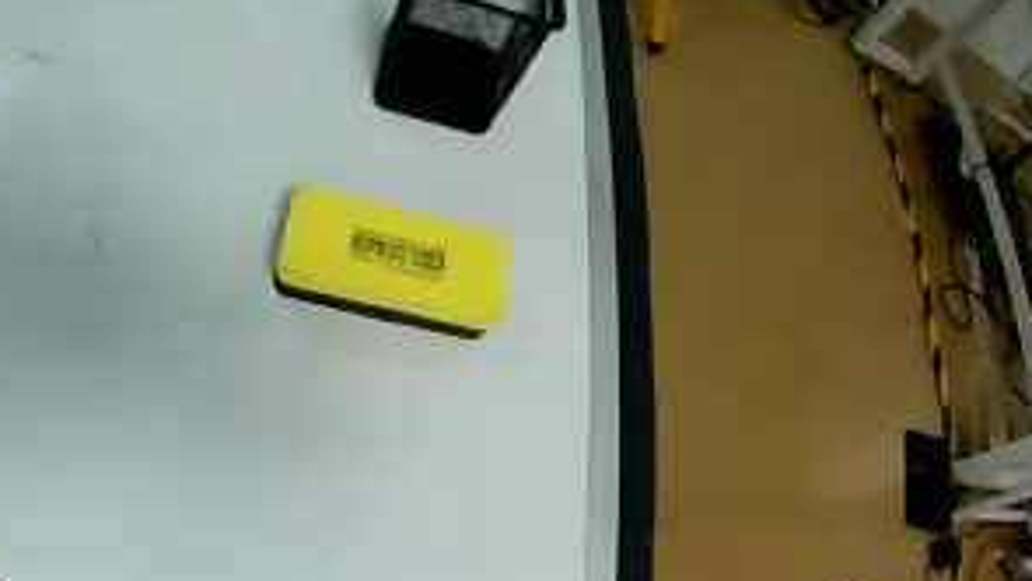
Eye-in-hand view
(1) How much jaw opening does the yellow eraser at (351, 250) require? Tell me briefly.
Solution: It's about 2.1 in across.
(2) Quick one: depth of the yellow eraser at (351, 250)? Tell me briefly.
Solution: Somewhere near 13.5 in.
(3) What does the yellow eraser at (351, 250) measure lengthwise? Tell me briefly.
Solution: It measures roughly 4.3 in.
